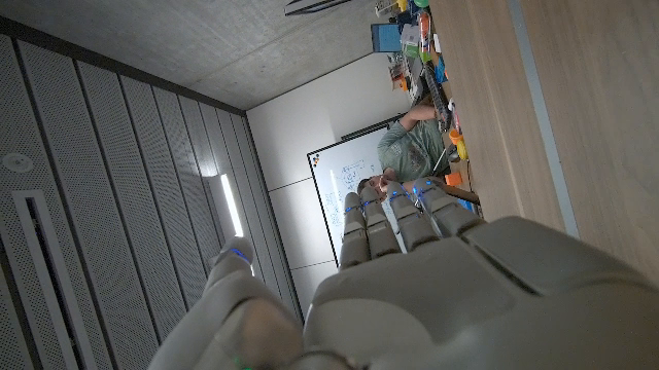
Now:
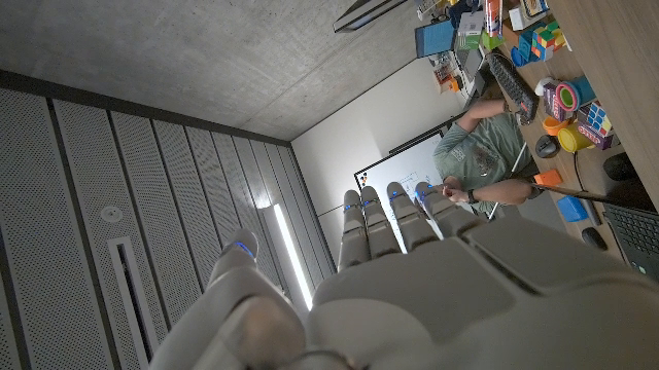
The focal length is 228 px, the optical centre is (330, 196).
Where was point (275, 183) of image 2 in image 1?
[224, 152]
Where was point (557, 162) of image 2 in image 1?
[460, 167]
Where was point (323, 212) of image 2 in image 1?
[275, 187]
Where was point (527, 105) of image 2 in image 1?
[445, 116]
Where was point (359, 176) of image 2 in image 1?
[312, 157]
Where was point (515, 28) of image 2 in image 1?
[436, 50]
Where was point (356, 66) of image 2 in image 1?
[318, 46]
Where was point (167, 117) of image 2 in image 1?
[96, 61]
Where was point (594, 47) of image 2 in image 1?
[458, 86]
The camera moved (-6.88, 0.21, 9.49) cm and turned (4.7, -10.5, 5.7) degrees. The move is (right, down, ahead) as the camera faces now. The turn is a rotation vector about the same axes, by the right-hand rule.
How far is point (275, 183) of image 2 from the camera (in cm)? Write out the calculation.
Match in image 1: (224, 152)
Lens distortion: small
Without the rotation = (224, 152) rotated by (-4.7, 10.5, -5.7) degrees = (269, 181)
Disparity in x = 269 - 275 = -6 px, too small to triangulate
Depth ≈ 220.9 cm
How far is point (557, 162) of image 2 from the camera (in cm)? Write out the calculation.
Match in image 1: (460, 167)
Lens distortion: small
Without the rotation = (460, 167) rotated by (-4.7, 10.5, -5.7) degrees = (518, 167)
Disparity in x = 518 - 557 = -39 px
Pixels from centre = 518 - 330 = 188 px
Depth = (focal length * move right - pixels from centre * move ahead) / disparity = (228 * (-6.88) - 188 * 9.49) / (-39) = (-1568.64 - 1784.12) / (-39) = -3352.76 / (-39) = 86.0 cm
